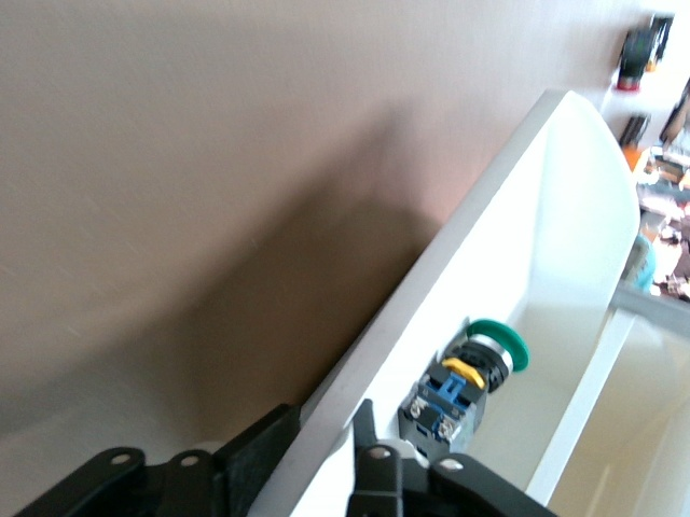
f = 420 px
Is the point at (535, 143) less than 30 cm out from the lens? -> Yes.
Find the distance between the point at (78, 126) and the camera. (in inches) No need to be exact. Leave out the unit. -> 5
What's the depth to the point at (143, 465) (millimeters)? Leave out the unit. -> 109
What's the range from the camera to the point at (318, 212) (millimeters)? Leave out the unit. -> 242
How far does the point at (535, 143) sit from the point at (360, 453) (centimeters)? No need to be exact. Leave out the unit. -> 17
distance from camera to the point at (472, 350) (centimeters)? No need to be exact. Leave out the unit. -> 24
